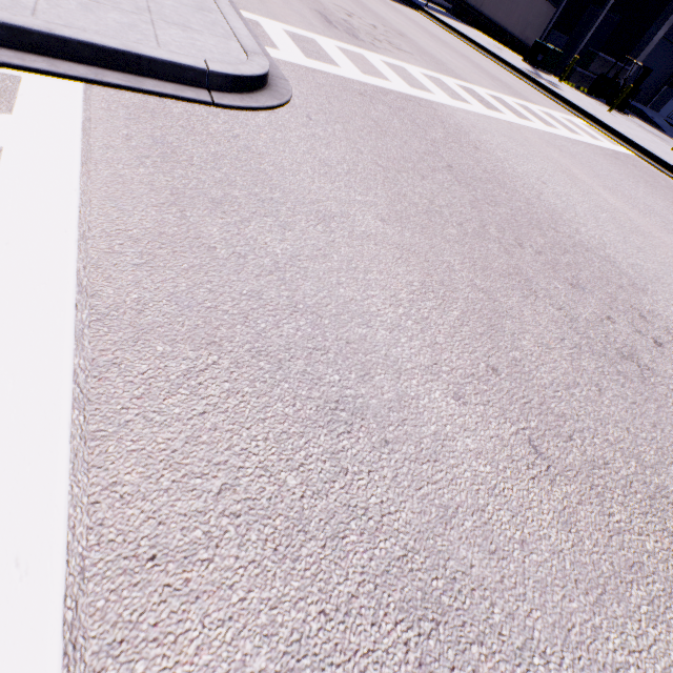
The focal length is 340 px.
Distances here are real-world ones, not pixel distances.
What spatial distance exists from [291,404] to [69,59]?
479 cm

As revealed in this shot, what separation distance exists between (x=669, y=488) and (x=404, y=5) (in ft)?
96.5

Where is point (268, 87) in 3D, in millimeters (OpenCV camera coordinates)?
(-1042, -3819, 5168)

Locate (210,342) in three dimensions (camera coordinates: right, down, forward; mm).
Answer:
(-829, 38, 2221)

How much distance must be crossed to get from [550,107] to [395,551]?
59.1 ft

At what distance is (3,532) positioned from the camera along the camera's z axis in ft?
4.53

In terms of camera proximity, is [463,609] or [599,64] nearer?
[463,609]

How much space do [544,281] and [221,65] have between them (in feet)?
16.7

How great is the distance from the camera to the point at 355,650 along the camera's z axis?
58.8 inches

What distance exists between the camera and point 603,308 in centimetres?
425

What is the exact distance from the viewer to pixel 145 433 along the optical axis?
1.77 m

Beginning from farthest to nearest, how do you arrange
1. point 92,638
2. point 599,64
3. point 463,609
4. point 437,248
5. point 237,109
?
point 599,64
point 237,109
point 437,248
point 463,609
point 92,638

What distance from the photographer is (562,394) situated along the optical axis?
2990 mm

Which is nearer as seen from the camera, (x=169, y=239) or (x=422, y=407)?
(x=422, y=407)

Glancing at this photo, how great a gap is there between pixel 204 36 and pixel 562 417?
6922 mm

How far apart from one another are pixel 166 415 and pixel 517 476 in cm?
229

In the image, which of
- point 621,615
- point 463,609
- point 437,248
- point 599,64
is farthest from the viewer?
point 599,64

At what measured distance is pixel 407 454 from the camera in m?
2.16

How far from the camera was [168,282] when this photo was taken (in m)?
2.41

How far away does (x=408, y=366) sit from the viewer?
8.63 ft

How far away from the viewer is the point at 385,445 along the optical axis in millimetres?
2152

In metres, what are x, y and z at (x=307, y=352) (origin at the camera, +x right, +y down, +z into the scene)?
(-0.21, 0.12, 2.41)

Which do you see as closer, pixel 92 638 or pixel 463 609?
pixel 92 638
